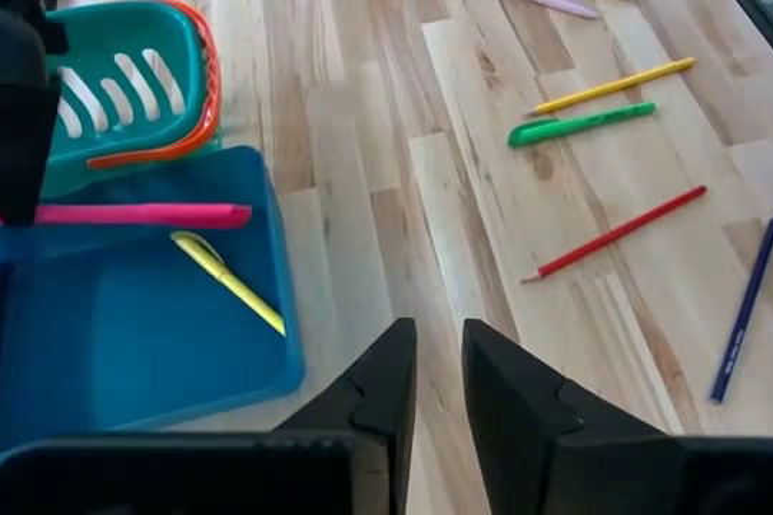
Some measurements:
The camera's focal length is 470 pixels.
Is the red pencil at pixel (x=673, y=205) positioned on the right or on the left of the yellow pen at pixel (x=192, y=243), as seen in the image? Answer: right
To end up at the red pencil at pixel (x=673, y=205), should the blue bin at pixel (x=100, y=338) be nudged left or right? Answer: right
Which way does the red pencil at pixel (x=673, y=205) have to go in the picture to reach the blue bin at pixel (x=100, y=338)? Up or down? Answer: down
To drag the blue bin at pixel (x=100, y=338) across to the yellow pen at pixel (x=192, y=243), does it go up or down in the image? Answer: up
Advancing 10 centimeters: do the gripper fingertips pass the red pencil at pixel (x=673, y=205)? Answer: no
